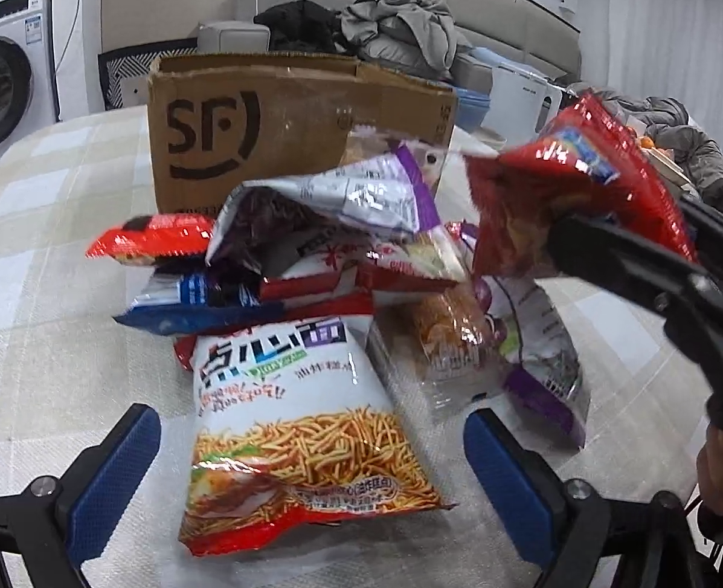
From the viewpoint of this photo, the noodle-snack bag near [304, 443] is eleven centimetres away.
The distance between the lens and the small red packet near [153, 237] is sixteen centimetres.
The spot at [266, 297] appears at a camera distance of sixteen centimetres.
The distance between the lens and the blue packet near [202, 304] is fifteen centimetres.
Of the spot at [63, 484] and the spot at [519, 429], the one sitting further away is the spot at [519, 429].
